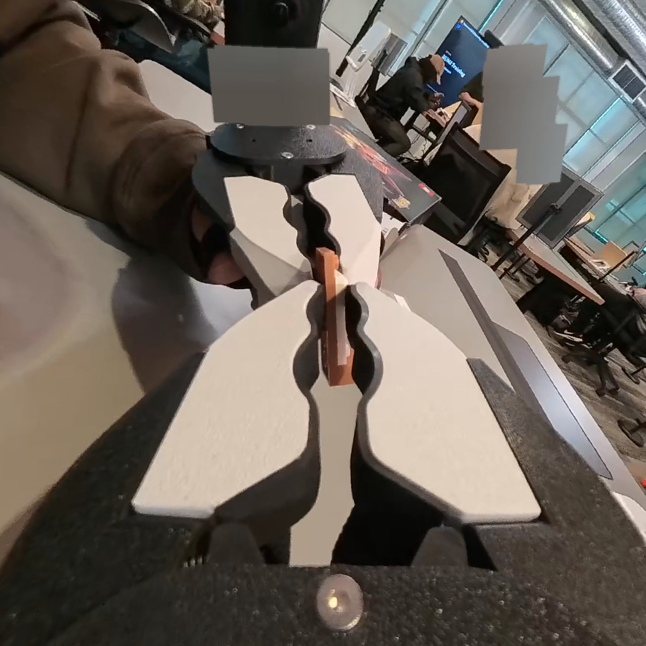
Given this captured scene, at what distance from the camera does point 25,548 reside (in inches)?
2.38

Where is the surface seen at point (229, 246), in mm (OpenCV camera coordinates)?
(-42, -35, 190)

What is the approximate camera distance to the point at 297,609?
5.0 cm

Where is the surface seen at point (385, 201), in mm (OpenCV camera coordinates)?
(84, -159, 530)

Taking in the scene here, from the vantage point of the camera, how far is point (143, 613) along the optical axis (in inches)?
1.98

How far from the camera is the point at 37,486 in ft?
0.588

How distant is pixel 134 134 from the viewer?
0.287 metres

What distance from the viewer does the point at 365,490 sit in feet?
0.249

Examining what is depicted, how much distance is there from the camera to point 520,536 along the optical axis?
6.1 centimetres

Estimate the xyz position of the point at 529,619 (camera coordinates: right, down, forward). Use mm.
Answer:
(25, 35, 49)

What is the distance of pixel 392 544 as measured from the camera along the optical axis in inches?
9.57

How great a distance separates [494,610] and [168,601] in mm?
39

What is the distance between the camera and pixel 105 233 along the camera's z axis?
0.308 meters
